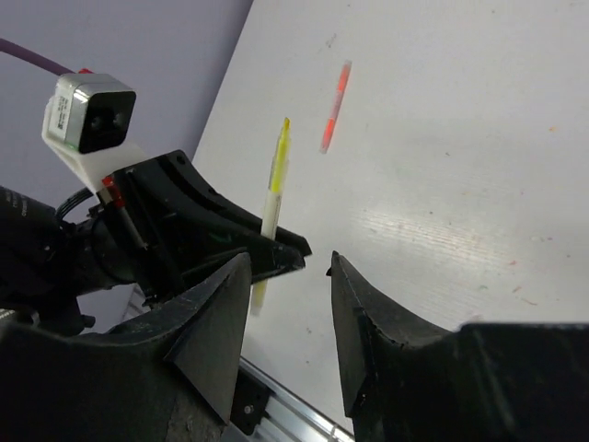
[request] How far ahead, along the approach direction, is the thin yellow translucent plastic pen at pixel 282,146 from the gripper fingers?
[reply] approximately 9.0 centimetres
